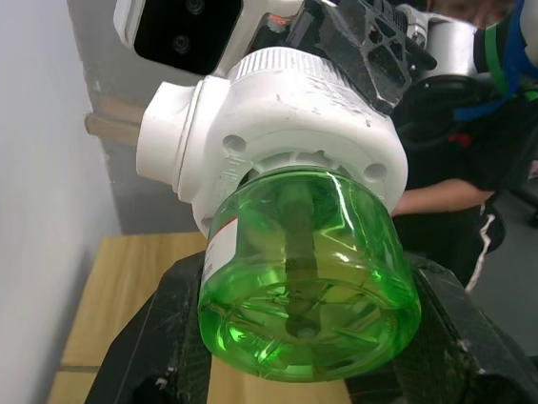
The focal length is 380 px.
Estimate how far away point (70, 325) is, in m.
0.416
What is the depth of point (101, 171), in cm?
58.7
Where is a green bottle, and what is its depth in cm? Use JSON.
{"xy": [308, 297], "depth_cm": 6.5}
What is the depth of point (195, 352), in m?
0.067
